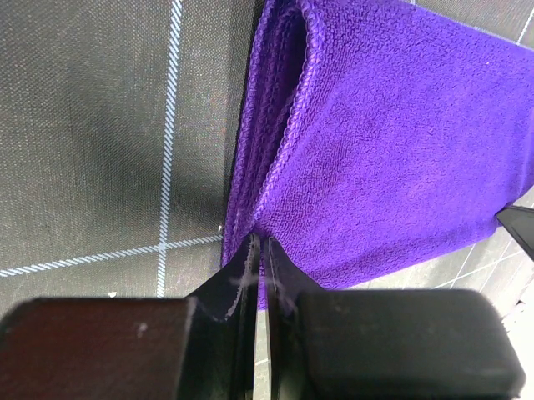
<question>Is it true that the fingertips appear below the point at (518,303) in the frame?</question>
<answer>no</answer>
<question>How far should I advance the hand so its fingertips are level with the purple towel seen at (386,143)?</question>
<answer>roughly 0.042 metres</answer>
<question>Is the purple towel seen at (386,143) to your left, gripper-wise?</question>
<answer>no</answer>
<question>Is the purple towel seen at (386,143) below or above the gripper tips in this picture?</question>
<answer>above</answer>
